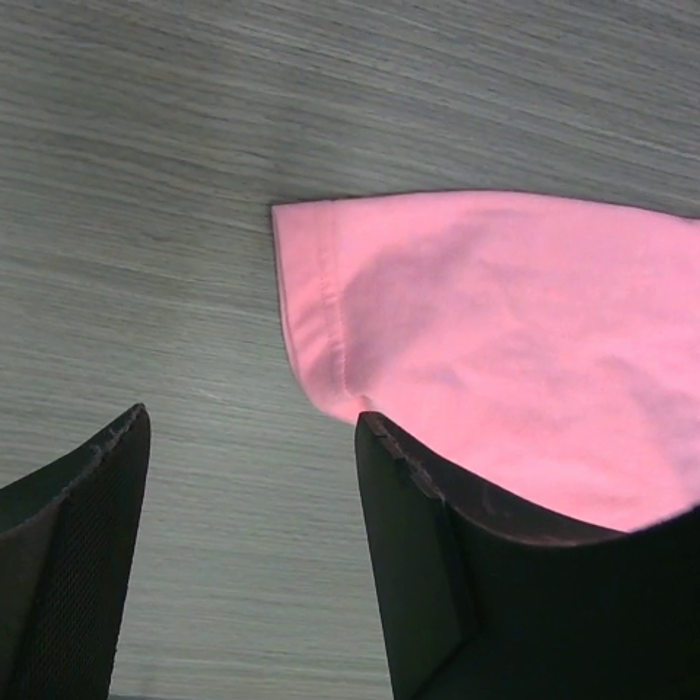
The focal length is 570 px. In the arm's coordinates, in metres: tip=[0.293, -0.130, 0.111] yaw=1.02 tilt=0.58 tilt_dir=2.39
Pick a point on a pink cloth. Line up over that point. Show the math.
Pink cloth: pixel (546, 339)
Going straight down, the gripper lands at: (228, 325)
Error right in the picture ~ 0.145 m
Error up in the picture ~ -0.011 m
Picture right, in the arm's axes = (cos(yaw), sin(yaw)) = (cos(1.02), sin(1.02)) = (0.523, 0.852)
Picture up, in the arm's axes = (-sin(yaw), cos(yaw)) = (-0.852, 0.523)
Move = error right * picture right + error up * picture up = 0.145 * (0.523, 0.852) + (-0.011) * (-0.852, 0.523) = (0.085, 0.118) m
New position = tip + move = (0.293, -0.130) + (0.085, 0.118) = (0.378, -0.012) m
Distance to move = sqrt(0.085**2 + 0.118**2) = 0.145 m
Lined up to begin with (within 0.02 m)? 0.145 >= 0.02, so no
